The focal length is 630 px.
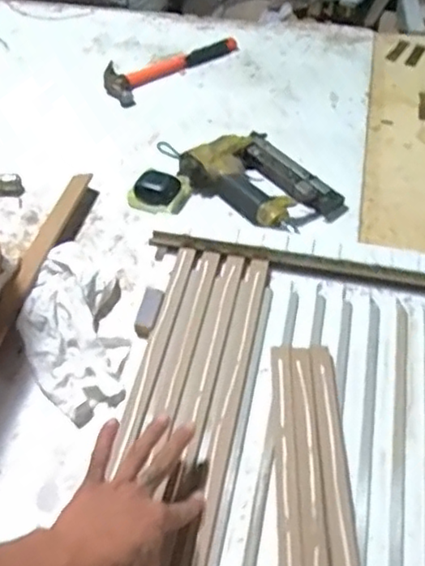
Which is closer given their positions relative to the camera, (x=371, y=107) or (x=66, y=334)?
(x=66, y=334)

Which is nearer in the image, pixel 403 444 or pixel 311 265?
pixel 403 444

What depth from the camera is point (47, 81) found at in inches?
38.66

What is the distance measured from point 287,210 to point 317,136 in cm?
19.2

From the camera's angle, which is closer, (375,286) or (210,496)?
(210,496)

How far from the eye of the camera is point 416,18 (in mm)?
1969

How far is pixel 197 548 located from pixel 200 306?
26.0cm

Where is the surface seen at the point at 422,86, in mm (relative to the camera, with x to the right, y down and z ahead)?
(343, -321, 1026)

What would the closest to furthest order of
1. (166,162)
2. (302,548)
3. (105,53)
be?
(302,548)
(166,162)
(105,53)

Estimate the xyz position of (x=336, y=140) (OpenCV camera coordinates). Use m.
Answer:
(0.185, -0.213, 0.940)

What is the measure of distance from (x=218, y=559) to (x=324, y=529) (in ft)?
0.312

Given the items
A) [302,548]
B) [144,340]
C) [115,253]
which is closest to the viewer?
[302,548]

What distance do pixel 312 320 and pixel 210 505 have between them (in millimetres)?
237

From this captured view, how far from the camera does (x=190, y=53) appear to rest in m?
1.081

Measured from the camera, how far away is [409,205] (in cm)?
86.2

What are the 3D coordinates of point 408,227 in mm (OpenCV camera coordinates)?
(257, -73, 838)

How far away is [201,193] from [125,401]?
32.8cm

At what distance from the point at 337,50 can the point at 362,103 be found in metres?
0.152

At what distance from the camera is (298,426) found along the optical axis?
2.070 feet

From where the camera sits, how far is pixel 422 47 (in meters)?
1.096

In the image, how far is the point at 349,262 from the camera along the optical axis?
742 mm

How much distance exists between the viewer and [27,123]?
3.262 ft

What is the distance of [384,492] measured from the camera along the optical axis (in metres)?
0.598
